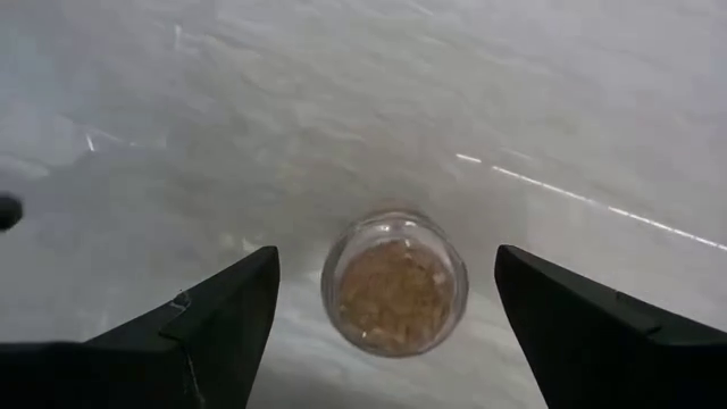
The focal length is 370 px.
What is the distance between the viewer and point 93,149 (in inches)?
6.05

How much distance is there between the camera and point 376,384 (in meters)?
0.155

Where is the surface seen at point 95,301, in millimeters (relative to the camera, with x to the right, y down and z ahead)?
(-116, 43, 160)

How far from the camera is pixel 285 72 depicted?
14.6cm

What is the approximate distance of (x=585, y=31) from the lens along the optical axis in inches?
5.44

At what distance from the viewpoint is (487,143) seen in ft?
0.472

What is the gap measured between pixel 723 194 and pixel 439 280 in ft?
0.392

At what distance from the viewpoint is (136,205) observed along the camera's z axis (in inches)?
6.09

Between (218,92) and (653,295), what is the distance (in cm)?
19.2

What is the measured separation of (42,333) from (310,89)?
6.30 inches

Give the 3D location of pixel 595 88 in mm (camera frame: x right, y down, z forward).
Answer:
(89, -44, 140)

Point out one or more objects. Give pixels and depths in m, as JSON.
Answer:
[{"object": "small round jar", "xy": [395, 292], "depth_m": 0.116}]

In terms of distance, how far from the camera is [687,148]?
5.49 inches

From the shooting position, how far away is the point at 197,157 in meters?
0.151

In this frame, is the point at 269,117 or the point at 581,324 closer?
the point at 581,324

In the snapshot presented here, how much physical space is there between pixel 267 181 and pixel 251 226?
0.066 feet

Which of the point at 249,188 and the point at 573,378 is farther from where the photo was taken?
the point at 249,188
